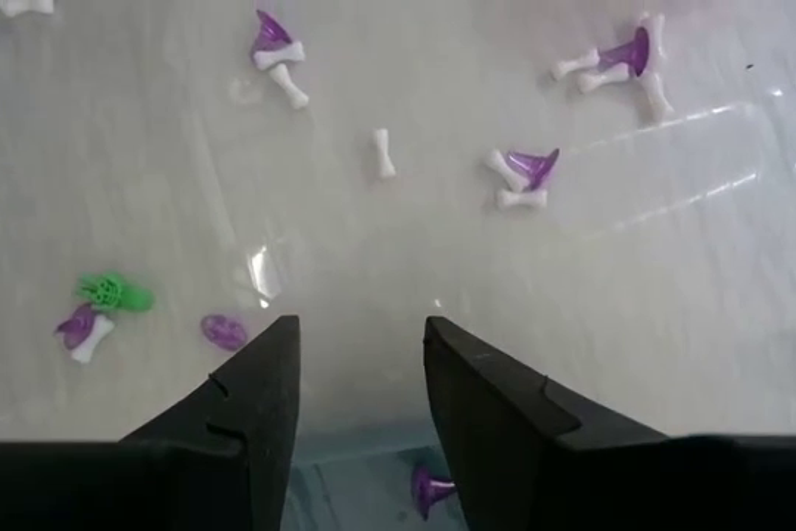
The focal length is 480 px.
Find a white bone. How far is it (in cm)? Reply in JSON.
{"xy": [279, 73], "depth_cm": 24.2}
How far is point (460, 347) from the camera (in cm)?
9.0
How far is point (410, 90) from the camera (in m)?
0.24
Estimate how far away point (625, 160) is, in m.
0.24
